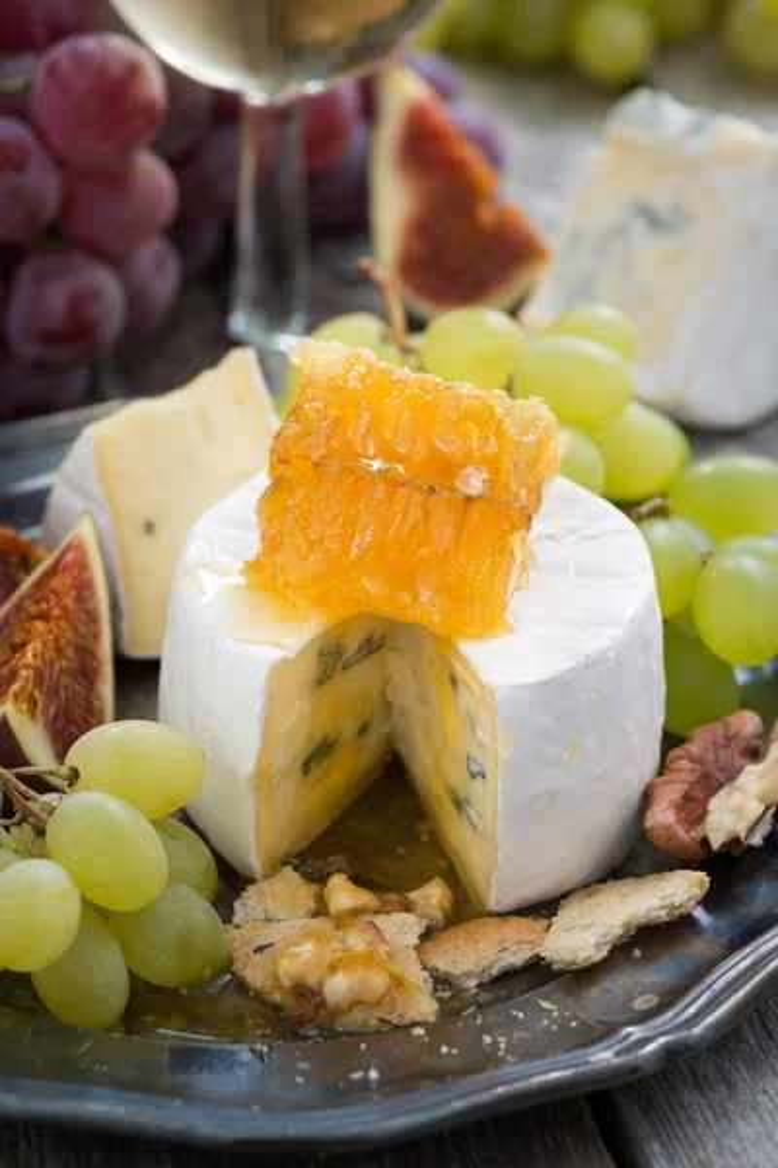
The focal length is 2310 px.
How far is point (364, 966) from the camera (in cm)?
35.1
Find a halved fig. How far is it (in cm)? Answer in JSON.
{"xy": [442, 209], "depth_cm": 57.5}
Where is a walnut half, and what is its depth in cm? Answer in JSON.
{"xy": [712, 789], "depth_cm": 38.3}
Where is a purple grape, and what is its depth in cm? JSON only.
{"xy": [98, 100], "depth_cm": 48.5}
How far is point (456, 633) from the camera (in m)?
0.370
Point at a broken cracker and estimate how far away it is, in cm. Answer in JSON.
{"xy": [617, 915], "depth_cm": 36.3}
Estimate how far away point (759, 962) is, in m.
0.350
